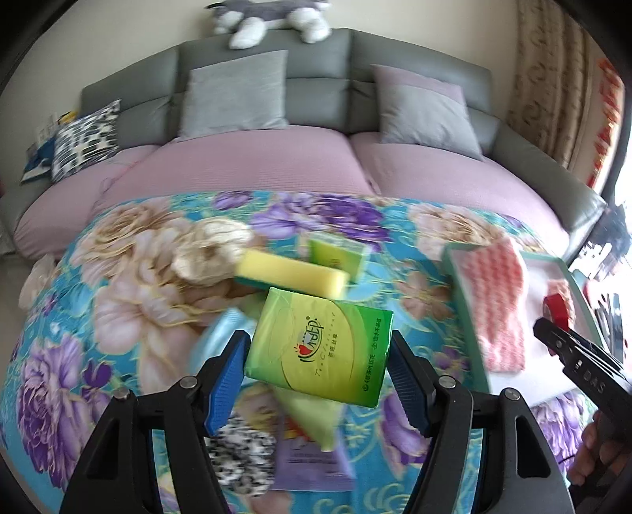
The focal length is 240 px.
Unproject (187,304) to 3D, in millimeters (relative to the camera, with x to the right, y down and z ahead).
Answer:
(-143, 36, 244)

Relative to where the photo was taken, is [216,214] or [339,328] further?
[216,214]

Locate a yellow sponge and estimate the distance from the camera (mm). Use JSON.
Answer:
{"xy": [290, 274], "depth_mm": 199}

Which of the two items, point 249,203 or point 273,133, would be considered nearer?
point 249,203

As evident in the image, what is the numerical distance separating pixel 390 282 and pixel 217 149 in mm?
572

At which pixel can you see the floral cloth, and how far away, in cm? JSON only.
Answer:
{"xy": [118, 316], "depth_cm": 21.9}

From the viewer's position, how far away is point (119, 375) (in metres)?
0.176

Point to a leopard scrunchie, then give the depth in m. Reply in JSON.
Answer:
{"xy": [241, 458], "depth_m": 0.147}

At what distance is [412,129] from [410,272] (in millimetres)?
622

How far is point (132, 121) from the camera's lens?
0.721 meters

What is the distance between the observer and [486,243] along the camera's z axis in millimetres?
346

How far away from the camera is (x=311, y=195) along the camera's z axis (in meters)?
0.412

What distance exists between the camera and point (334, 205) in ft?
1.272

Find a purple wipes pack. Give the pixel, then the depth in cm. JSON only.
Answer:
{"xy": [311, 465], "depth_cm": 14.2}

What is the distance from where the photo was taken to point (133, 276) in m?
0.258

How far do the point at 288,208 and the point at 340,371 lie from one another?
1.030 ft

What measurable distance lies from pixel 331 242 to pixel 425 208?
0.250m

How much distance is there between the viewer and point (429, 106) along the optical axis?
2.080ft

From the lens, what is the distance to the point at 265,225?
1.128ft

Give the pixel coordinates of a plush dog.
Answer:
(273, 19)

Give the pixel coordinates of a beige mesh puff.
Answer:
(209, 253)

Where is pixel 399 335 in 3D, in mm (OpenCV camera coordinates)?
(39, 29, 105)

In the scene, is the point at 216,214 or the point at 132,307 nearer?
the point at 132,307
